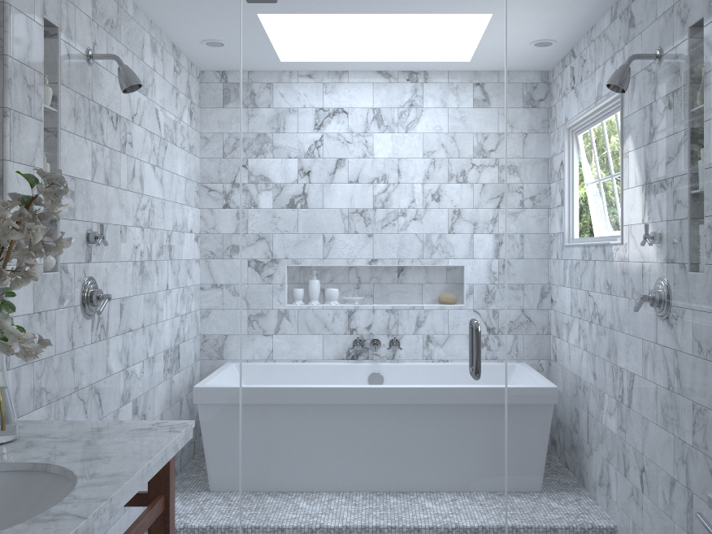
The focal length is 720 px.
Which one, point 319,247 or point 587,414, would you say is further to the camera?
point 319,247

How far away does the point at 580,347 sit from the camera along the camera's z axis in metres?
5.76

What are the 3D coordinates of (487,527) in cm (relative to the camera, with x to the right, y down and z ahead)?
(86, 170, 472)

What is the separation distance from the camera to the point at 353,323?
6.25 metres

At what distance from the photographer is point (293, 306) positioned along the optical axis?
6358mm

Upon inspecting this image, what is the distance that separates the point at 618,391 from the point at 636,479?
0.63 m

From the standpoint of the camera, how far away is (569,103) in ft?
22.4

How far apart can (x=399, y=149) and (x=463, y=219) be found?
0.95 m

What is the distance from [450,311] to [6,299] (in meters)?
4.48

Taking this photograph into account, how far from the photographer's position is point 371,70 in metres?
7.29

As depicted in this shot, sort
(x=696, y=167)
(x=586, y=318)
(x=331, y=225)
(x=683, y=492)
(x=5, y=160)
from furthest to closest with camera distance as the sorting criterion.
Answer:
(x=331, y=225)
(x=586, y=318)
(x=696, y=167)
(x=683, y=492)
(x=5, y=160)

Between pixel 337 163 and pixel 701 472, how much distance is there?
406 centimetres

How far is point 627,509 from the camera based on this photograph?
4.87 meters

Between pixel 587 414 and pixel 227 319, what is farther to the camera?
pixel 227 319

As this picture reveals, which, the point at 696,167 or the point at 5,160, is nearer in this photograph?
the point at 5,160

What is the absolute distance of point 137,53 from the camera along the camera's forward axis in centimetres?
650

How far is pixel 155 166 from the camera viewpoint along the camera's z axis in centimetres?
628

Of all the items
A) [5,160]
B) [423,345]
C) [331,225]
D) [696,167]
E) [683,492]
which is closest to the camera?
[5,160]

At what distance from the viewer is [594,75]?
21.5 feet

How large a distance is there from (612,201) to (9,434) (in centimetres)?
540

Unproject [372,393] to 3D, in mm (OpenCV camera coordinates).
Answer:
(123, 924, 5281)

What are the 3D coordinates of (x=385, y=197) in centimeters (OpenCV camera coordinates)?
(28, -66, 674)

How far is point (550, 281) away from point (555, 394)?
4.54 ft
